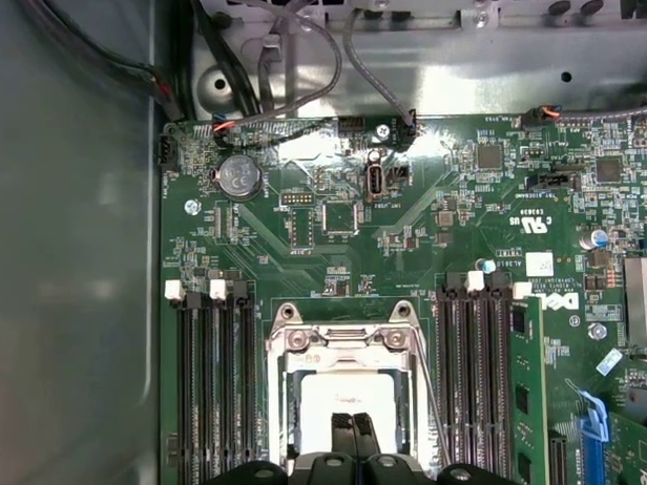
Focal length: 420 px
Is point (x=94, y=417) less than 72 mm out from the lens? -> no
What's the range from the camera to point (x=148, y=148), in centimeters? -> 19.9 cm
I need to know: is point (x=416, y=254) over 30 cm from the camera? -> no
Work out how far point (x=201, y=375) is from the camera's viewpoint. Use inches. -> 7.7 in
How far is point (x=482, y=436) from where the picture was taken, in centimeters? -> 19.2 cm
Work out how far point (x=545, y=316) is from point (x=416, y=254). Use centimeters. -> 6.9 cm
